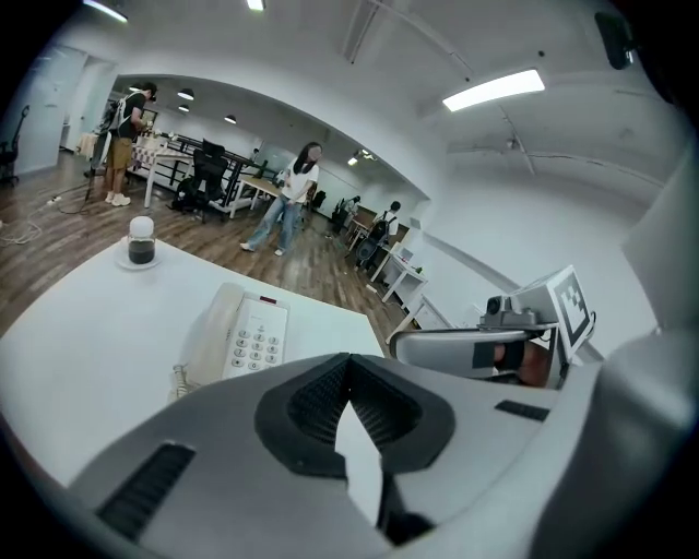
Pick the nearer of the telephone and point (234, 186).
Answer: The telephone.
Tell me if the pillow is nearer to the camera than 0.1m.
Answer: Not in this picture.
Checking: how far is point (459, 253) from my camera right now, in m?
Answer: About 2.31m.
